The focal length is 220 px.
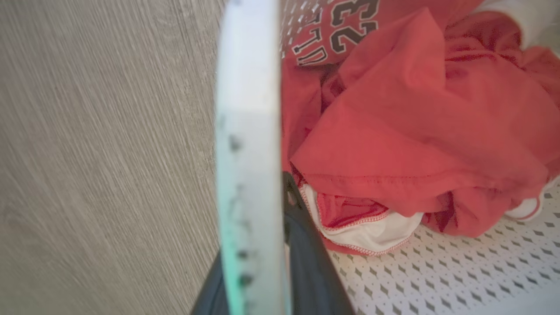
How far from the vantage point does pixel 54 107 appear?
0.579ft

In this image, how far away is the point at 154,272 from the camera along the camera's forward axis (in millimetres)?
226

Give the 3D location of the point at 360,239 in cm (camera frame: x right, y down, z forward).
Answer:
(5.9, 6.5, 15.3)

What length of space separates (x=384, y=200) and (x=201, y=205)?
169 mm

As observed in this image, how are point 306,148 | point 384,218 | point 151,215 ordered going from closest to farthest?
point 306,148
point 384,218
point 151,215

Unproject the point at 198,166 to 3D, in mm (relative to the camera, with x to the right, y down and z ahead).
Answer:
(-79, 16, 210)

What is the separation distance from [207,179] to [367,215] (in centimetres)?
15.0

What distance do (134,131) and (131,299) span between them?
192 mm

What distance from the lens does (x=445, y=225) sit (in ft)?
0.537

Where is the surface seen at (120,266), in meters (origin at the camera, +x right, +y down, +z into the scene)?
(-0.167, 0.123, 0.219)

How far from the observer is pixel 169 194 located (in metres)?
0.208

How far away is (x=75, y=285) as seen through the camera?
0.718ft

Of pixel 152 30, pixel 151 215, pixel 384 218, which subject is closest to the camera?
pixel 384 218

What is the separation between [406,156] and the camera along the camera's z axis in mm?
134

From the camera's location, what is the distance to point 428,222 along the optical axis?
0.172 meters

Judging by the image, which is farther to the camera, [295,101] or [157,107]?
[157,107]

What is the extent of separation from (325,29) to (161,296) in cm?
30.8

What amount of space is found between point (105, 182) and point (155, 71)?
0.112 m

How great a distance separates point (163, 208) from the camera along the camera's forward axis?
21.0 centimetres

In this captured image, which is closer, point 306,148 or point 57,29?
point 306,148

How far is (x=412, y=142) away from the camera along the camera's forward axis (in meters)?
0.131

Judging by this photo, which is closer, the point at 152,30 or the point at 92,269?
the point at 152,30

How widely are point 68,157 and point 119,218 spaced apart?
0.237 feet
